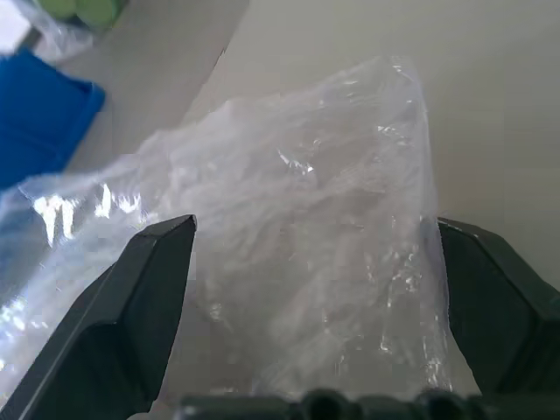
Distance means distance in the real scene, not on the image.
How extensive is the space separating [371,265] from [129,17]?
32.0cm

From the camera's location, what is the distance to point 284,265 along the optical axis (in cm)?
10.4

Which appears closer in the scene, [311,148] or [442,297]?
[442,297]

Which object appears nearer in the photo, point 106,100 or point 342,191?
point 342,191

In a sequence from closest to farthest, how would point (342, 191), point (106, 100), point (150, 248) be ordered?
1. point (150, 248)
2. point (342, 191)
3. point (106, 100)

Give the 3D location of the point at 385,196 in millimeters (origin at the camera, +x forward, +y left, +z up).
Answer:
(97, -30, 4)

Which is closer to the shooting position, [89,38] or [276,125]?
[276,125]

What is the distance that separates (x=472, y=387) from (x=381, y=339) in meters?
0.021

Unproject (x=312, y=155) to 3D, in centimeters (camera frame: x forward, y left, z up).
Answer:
(11.5, -1.1, 1.9)

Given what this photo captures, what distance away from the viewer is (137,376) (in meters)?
0.064

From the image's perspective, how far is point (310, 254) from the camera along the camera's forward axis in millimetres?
102

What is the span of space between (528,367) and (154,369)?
0.235 ft

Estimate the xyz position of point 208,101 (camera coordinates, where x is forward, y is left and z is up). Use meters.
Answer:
(0.185, 0.038, 0.059)

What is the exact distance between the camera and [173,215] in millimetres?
125

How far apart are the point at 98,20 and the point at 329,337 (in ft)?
1.138

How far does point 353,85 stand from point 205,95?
97 millimetres

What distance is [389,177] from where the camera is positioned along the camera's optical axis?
9.9 centimetres

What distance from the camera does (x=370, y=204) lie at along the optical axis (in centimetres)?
9.9

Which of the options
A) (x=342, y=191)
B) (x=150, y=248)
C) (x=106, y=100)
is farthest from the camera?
(x=106, y=100)

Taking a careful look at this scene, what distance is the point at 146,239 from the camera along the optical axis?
3.00 inches

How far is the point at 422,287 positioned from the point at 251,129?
0.081m

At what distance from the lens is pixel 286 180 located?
114mm

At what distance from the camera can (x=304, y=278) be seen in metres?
0.099
